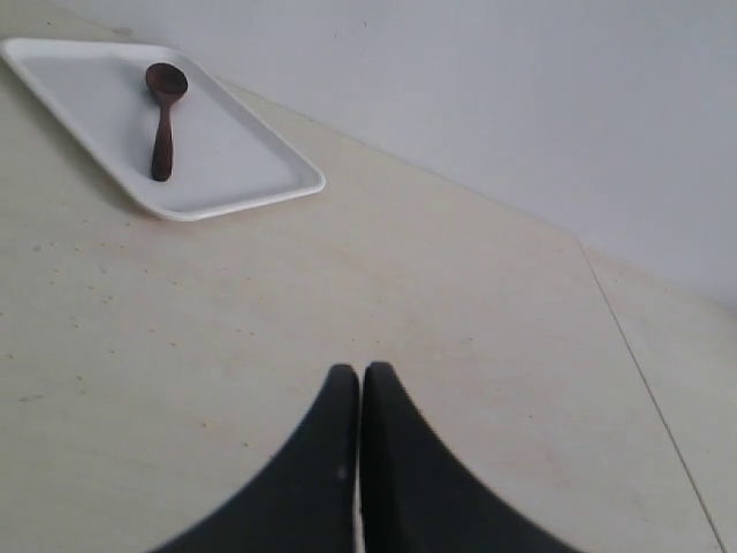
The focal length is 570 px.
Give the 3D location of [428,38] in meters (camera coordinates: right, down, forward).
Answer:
(0.066, -0.222, 0.595)

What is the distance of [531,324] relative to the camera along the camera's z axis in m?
0.525

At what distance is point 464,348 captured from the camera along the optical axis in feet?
1.481

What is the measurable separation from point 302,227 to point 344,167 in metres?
0.145

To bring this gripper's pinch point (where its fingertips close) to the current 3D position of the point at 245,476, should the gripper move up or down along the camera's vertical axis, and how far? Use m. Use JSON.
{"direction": "down", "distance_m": 0.082}

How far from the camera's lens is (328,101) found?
2.129 ft

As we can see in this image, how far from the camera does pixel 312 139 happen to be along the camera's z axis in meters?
0.629

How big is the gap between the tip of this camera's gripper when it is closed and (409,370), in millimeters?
290

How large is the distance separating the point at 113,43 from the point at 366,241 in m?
0.326

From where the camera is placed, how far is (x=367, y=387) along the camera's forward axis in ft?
0.338

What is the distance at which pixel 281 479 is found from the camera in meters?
0.075

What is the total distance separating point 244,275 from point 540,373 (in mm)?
253

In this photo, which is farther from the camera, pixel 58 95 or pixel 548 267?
pixel 548 267

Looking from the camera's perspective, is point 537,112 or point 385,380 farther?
point 537,112

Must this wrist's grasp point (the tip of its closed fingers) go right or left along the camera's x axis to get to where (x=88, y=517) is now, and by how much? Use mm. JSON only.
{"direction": "left", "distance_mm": 118}

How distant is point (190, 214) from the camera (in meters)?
0.418

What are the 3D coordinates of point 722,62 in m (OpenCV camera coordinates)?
(0.360, -0.190, 0.578)

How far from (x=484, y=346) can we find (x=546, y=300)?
0.139 meters

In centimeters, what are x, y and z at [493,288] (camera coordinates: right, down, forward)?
(12.2, 3.6, 54.5)

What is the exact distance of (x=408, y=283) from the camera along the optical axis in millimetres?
488

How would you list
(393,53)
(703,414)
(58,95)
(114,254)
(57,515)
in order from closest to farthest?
(57,515)
(114,254)
(58,95)
(703,414)
(393,53)

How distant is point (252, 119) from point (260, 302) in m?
0.257

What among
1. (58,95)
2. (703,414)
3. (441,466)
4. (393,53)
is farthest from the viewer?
(393,53)

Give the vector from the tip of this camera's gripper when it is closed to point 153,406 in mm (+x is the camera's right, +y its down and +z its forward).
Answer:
(-110, 49, 178)

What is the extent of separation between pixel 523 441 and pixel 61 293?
1.024ft

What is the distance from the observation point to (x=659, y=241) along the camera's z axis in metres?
0.722

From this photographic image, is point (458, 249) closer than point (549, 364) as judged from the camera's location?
No
